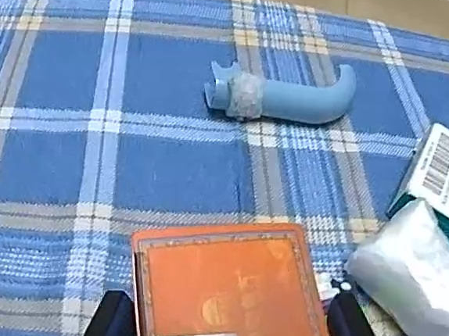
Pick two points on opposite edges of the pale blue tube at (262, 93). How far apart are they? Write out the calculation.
True span ≈ 6.7 cm
Edge pixels: (204, 92), (353, 95)
Span in the image = √((353 − 204)² + (95 − 92)²) = 149 px
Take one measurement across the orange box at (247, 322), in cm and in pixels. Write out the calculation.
True span ≈ 4.2 cm
Edge pixels: (138, 332), (324, 315)
Span in the image = √((324 − 138)² + (332 − 315)²) = 187 px
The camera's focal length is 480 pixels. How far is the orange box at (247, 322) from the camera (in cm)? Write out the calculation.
Depth = focal length × true span / span in the image = 480 × 4.2 / 187 = 10.8 cm
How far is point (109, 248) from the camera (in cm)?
16.1
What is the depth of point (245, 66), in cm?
22.9
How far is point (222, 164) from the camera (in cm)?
19.1
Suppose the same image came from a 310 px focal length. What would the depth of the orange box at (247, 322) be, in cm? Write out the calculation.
Depth = focal length × true span / span in the image = 310 × 4.2 / 187 = 7.0 cm
